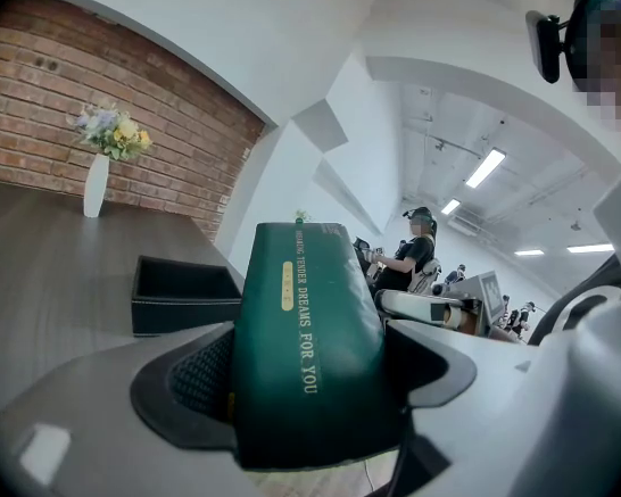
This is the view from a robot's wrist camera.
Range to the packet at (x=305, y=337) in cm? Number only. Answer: 9.4
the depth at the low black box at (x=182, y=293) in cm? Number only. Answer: 33.7
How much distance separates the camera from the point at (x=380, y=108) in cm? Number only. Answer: 149.2
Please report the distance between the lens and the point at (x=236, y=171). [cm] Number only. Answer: 89.6
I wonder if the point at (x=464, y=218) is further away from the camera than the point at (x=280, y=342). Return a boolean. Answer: True
